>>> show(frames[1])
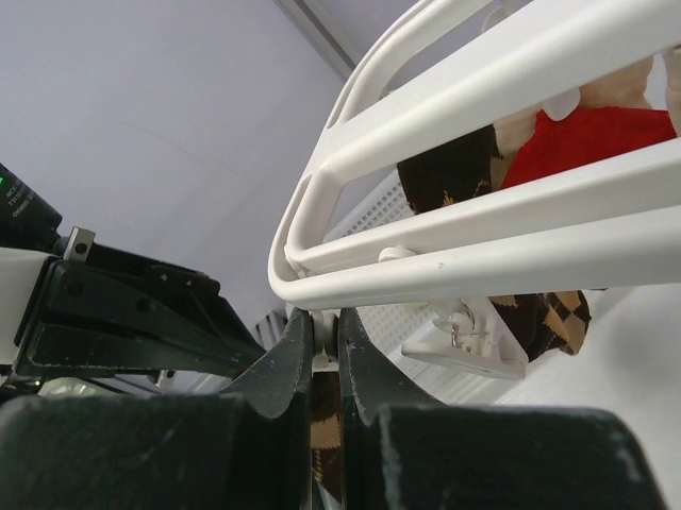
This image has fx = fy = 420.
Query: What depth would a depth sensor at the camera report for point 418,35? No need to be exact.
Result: 17 cm
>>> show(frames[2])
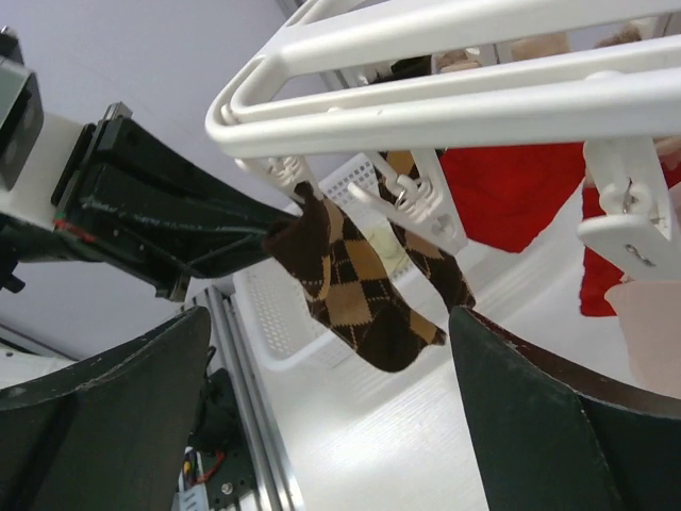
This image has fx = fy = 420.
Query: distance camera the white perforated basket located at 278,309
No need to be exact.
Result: 64 cm
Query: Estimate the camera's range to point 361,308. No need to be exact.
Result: 26 cm
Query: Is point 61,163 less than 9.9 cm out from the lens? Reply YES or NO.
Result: NO
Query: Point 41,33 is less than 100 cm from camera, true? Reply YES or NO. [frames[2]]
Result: YES
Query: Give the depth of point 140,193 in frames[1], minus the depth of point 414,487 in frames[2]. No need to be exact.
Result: 20 cm
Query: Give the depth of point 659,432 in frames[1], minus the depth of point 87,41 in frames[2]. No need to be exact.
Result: -18 cm
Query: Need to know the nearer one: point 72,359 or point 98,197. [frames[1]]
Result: point 72,359
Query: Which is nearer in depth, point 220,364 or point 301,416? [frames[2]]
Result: point 301,416
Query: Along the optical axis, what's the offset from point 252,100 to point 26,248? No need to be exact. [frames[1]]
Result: -36 cm
